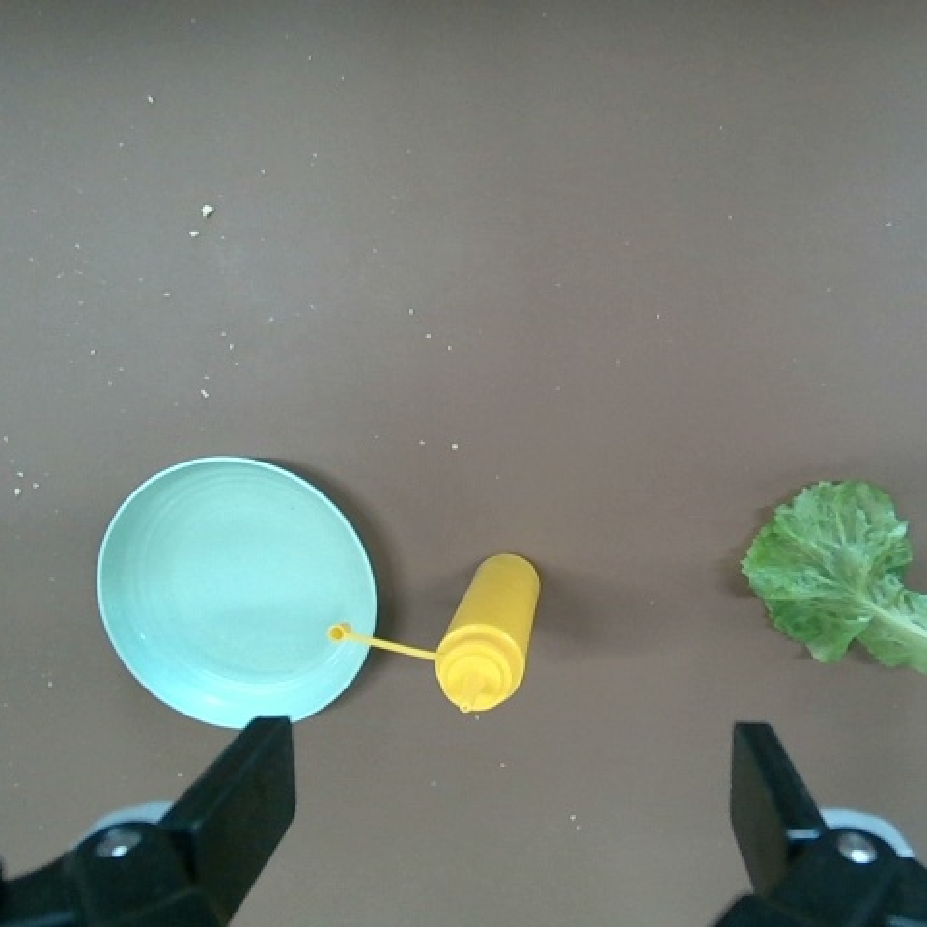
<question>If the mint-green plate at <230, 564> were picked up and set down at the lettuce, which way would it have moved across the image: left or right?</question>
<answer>right</answer>
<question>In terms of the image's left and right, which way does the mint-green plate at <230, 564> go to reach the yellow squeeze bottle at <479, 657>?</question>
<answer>right</answer>
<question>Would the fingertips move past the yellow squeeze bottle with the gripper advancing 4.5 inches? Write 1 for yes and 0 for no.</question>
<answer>0</answer>
